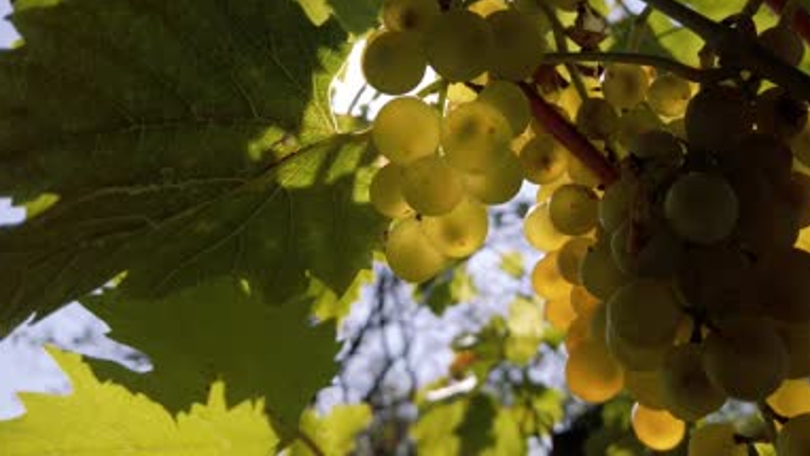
the grape stem near 641,62 observed depth ... 314 mm
closest to lens, the green leaf near 221,348 or the grape near 745,357 ... the grape
the spot at pixel 620,119 z distance from camera ... 365 mm
the spot at pixel 87,242 distance from lens ... 350 mm
depth of the spot at pixel 482,183 ... 353 mm
the spot at pixel 263,92 depth estimate ... 379 mm
